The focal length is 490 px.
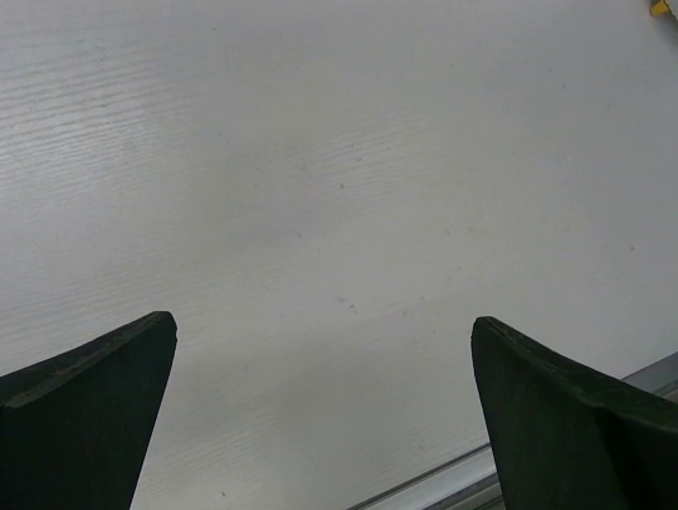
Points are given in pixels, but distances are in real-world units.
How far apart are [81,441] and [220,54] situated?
23.5 centimetres

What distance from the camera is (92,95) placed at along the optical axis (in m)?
0.258

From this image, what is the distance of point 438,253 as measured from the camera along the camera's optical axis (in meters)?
0.318

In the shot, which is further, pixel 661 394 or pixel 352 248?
pixel 661 394

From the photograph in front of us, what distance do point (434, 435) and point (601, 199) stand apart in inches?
8.20

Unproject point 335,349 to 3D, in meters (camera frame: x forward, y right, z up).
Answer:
(0.298, -0.002, -0.057)

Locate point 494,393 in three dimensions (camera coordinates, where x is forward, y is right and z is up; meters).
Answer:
(0.126, 0.040, -0.036)

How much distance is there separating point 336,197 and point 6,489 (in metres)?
0.239

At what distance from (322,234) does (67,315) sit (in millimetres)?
145

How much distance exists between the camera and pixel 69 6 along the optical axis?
10.01 inches

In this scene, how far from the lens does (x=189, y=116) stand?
27.2cm

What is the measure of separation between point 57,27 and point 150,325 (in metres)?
0.205

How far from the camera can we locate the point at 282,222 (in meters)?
0.288

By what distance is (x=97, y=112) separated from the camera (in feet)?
0.847

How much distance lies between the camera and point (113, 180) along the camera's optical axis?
0.261 m

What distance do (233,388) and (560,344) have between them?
0.755 ft

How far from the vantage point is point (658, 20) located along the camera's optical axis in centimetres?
37.2

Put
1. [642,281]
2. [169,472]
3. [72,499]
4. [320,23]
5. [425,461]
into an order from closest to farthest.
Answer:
[72,499] < [169,472] < [320,23] < [425,461] < [642,281]

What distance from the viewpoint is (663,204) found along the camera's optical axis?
376 mm

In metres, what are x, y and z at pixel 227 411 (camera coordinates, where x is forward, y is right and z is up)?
(0.279, -0.064, -0.090)

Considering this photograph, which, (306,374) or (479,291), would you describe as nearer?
(306,374)

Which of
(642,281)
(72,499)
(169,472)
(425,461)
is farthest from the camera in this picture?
(642,281)
